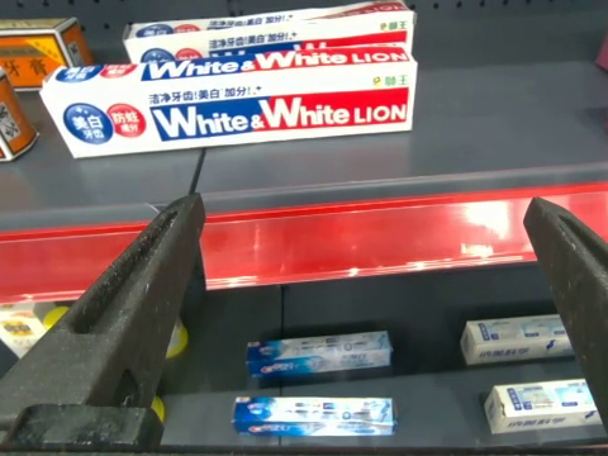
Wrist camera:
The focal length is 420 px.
(1) For this image, determine the depth of the spot at 523,20. I need it in cm. Just the number.
Solution: 40.8
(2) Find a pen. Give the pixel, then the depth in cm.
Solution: Pen not found.
(3) Find the real distance, not the image one, between the spot at 9,215 and the blue-and-red toothpaste box at 231,114. I need it in cm. Just the number.
Solution: 12.7
